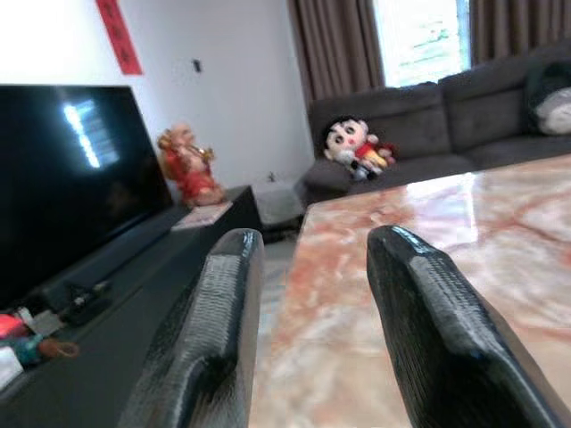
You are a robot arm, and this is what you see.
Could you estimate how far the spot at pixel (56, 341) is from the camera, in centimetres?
around 81.9 centimetres
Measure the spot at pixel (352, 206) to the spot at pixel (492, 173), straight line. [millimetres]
around 308 millimetres
